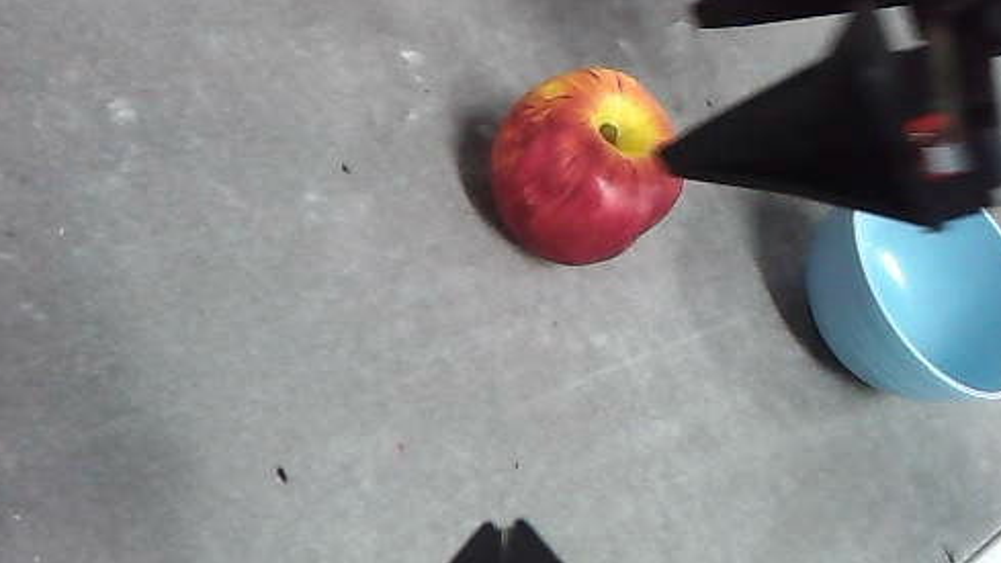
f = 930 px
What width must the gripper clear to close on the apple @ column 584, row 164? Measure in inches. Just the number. 3.1
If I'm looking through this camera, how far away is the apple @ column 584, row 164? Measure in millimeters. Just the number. 353
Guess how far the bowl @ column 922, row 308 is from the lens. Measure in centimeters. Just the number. 49.0
